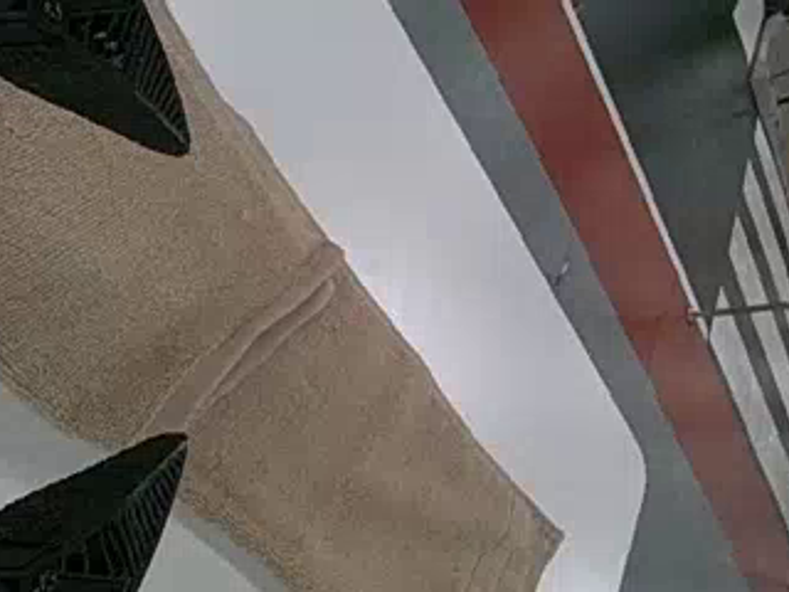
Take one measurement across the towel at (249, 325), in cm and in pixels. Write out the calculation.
Physical span ≈ 17.5 cm
Endpoints: (96, 441), (344, 254)
Apparent span = √((344 − 96)² + (441 − 254)²) = 311 px
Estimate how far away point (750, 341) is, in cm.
375.5
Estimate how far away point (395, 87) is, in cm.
41.9
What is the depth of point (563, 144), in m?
2.32
